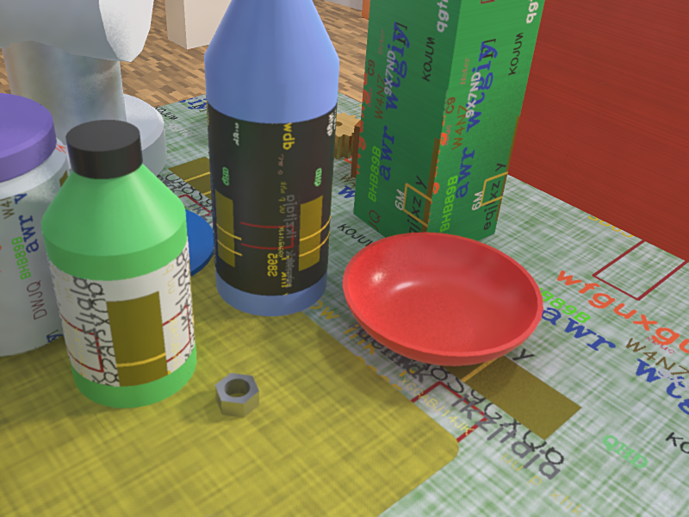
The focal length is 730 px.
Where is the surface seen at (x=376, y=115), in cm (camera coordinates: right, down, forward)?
(2.0, -9.1, 46.2)

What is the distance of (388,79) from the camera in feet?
1.45

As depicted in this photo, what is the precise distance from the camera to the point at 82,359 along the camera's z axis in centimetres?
34.6

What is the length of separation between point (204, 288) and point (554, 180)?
44.8 cm

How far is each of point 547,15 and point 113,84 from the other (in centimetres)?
41.5

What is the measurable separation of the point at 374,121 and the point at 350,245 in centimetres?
8.3

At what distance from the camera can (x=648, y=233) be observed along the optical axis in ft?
2.29

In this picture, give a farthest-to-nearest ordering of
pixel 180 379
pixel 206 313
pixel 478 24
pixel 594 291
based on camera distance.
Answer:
pixel 594 291
pixel 206 313
pixel 478 24
pixel 180 379

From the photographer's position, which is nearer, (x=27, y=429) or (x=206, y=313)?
(x=27, y=429)

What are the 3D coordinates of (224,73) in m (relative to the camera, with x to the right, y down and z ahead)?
(-0.057, -0.087, 0.345)

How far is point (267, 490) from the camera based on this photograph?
0.32m

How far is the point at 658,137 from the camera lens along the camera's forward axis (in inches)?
25.80

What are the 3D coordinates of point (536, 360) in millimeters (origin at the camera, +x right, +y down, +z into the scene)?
(107, 57, 406)

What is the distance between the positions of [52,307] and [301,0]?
19.9 cm

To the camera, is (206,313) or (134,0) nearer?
(206,313)

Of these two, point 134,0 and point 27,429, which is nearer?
point 27,429

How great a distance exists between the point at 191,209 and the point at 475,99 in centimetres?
21.2

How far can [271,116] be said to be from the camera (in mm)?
350

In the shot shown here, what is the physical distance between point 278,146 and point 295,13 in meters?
0.06

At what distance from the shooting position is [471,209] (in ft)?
1.56

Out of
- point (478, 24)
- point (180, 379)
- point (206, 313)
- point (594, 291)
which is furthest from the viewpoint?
point (594, 291)

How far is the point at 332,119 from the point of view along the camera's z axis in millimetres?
375

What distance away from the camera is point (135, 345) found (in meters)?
0.34
